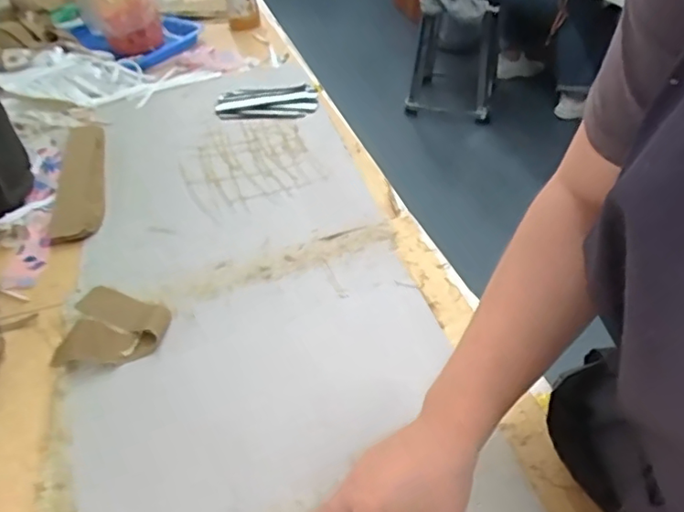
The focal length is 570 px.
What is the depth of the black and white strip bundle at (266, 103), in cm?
92.5
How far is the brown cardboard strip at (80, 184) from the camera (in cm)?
77.9
